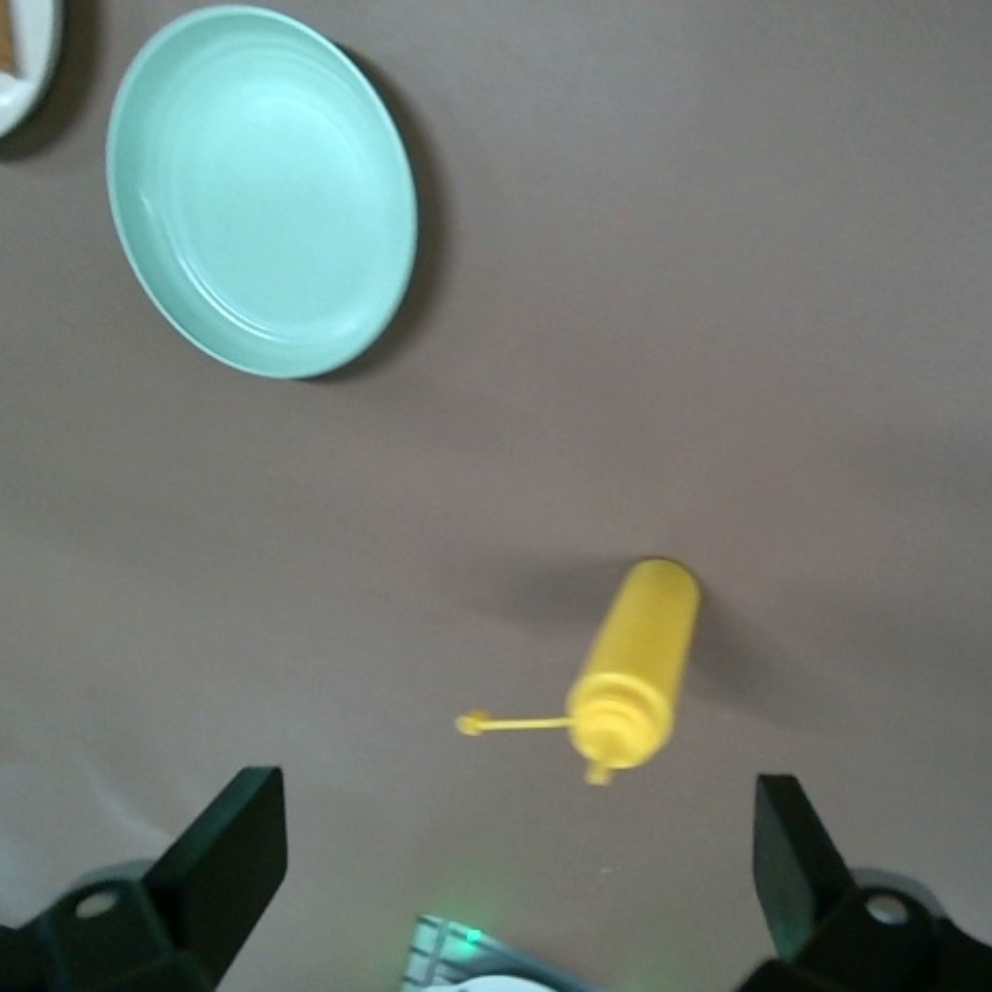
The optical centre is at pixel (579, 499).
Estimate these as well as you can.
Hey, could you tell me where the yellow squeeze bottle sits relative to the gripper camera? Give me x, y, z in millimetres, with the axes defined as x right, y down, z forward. [20, 89, 362]
